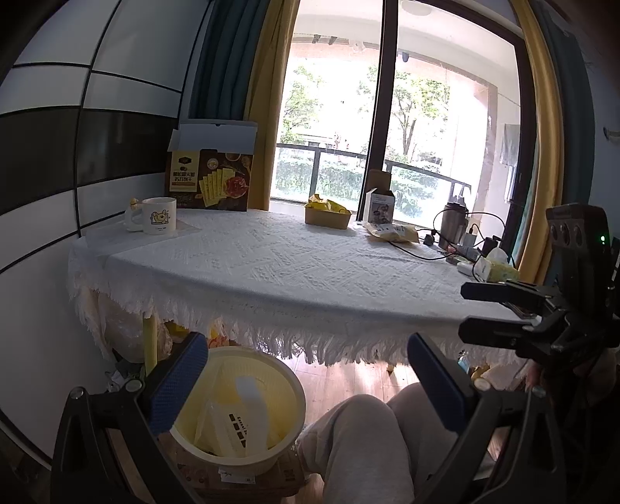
d(the surface at (218, 171), the surface at (491, 172)): 257.5 cm.
the surface at (105, 267) range from camera: 37.9 cm.
depth order the surface at (121, 365) vs the surface at (135, 218) - farther: The surface at (121, 365).
